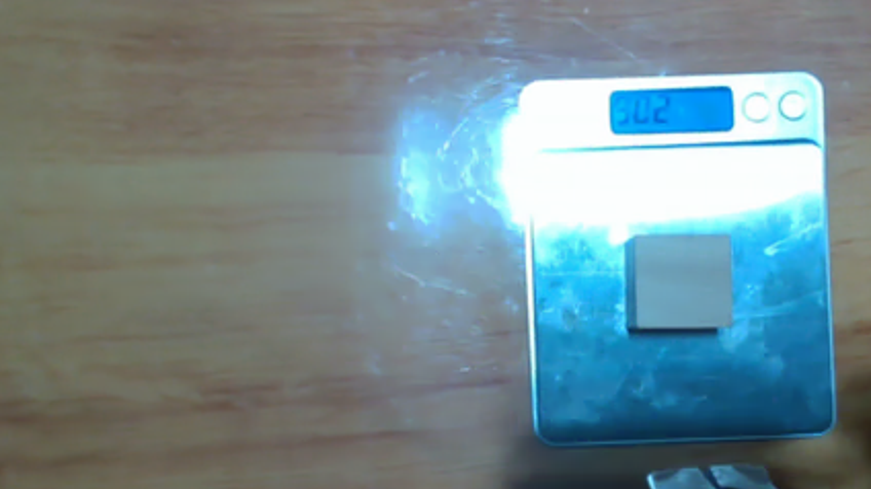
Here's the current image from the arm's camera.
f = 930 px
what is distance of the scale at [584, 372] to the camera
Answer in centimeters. 31.9 cm.
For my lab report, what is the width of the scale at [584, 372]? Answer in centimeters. Something like 10.4 cm.
